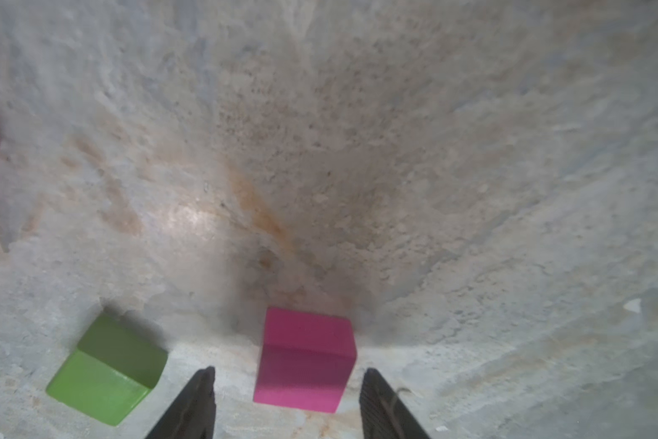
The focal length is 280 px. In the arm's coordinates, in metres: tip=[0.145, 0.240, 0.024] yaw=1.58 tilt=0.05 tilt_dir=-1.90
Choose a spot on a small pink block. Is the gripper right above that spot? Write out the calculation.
Small pink block: pixel (305, 359)
Spot straight below the gripper: (289, 377)
Offset right in the image ≈ 0.006 m
Offset up in the image ≈ 0.008 m
Image right, in the arm's axes = (cos(yaw), sin(yaw)) = (cos(1.58), sin(1.58)) = (-0.009, 1.000)
Image up, in the arm's axes = (-sin(yaw), cos(yaw)) = (-1.000, -0.009)
Move = offset right × image right + offset up × image up = 0.006 × (-0.009, 1.000) + 0.008 × (-1.000, -0.009) = (-0.008, 0.006) m
New position = tip + move = (0.145, 0.240) + (-0.008, 0.006) = (0.137, 0.246) m
Length of the move = √((-0.008)² + 0.006²) = 0.010 m
Lined up (within 0.02 m)? 0.010 < 0.02, so yes
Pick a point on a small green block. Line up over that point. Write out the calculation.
Small green block: pixel (108, 371)
Spot straight below the gripper: (289, 377)
Offset right in the image ≈ -0.062 m
Offset up in the image ≈ 0.000 m
Image right, in the arm's axes = (cos(yaw), sin(yaw)) = (cos(1.58), sin(1.58)) = (-0.009, 1.000)
Image up, in the arm's axes = (-sin(yaw), cos(yaw)) = (-1.000, -0.009)
Move = offset right × image right + offset up × image up = -0.062 × (-0.009, 1.000) + 0.000 × (-1.000, -0.009) = (0.001, -0.062) m
New position = tip + move = (0.145, 0.240) + (0.001, -0.062) = (0.146, 0.178) m
Length of the move = √(0.001² + (-0.062)²) = 0.062 m
Lined up to begin with (within 0.02 m)? 0.062 ≥ 0.02, so no
